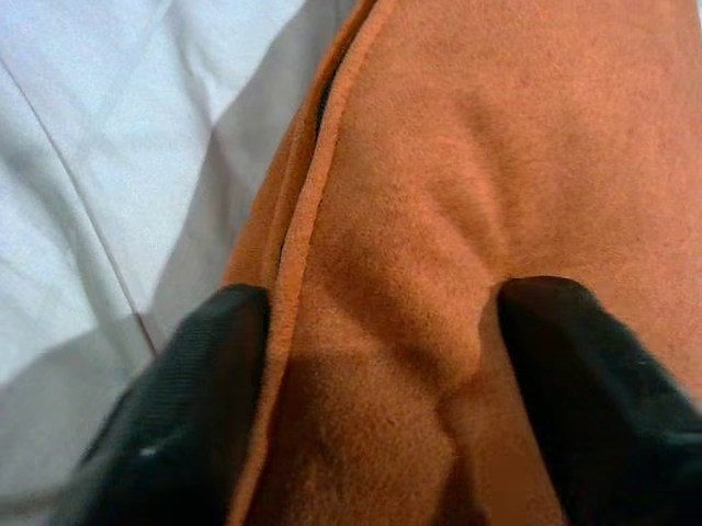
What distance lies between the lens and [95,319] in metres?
0.112

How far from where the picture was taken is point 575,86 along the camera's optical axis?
0.110 m

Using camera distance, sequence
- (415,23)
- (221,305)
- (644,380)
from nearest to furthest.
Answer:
(644,380) < (221,305) < (415,23)

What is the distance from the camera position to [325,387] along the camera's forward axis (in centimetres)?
8.1

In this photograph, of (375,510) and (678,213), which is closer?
(375,510)

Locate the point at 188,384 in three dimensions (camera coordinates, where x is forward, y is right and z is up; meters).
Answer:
(0.063, -0.024, -0.018)

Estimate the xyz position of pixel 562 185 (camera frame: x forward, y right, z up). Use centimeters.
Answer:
(10.6, 5.0, 1.8)

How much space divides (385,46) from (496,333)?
0.068m

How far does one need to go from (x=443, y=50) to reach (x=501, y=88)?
0.016 m

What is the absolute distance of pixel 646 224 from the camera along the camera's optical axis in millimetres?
113

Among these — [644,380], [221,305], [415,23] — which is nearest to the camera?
[644,380]

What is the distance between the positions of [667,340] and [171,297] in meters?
0.125

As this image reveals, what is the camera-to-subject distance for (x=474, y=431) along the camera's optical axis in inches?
3.33

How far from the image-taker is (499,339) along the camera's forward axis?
0.305ft

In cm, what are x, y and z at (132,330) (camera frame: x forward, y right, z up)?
(11.1, -5.6, -1.8)

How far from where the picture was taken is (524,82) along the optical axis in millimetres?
105

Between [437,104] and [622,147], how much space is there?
53 millimetres

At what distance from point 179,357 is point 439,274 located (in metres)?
0.050

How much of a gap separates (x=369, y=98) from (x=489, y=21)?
3.8 centimetres

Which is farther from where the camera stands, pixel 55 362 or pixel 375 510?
pixel 55 362

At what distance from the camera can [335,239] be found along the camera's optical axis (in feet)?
0.290

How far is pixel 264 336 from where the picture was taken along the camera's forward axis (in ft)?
0.280
